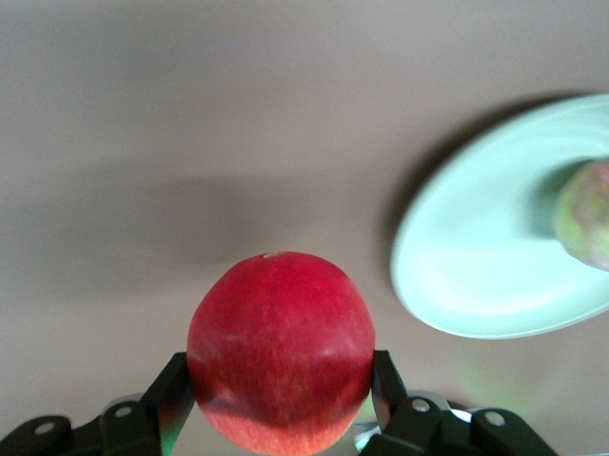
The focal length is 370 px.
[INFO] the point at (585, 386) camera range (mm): 451
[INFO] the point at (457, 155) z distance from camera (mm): 229
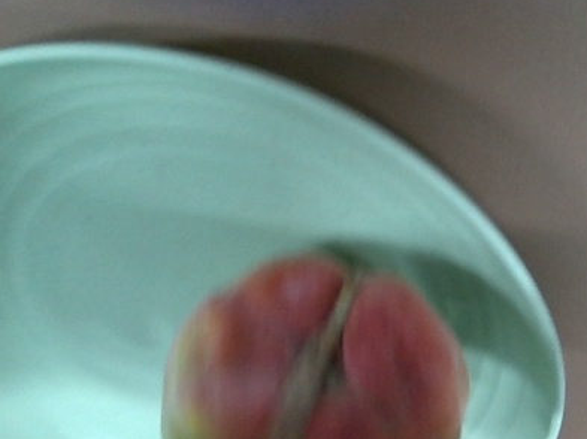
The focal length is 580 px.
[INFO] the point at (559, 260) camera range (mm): 153
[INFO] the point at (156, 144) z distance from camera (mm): 158
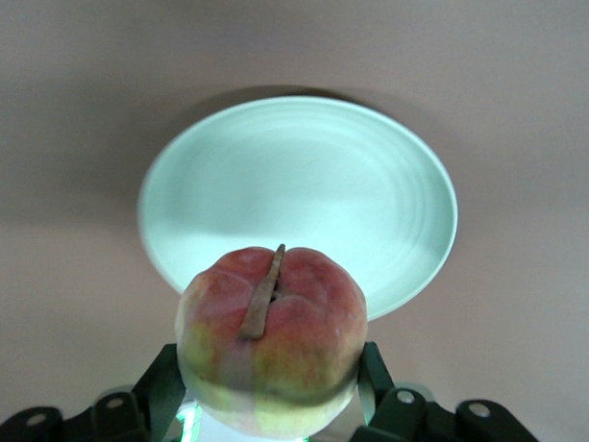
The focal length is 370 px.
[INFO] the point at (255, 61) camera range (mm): 210
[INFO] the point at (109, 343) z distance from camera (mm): 419
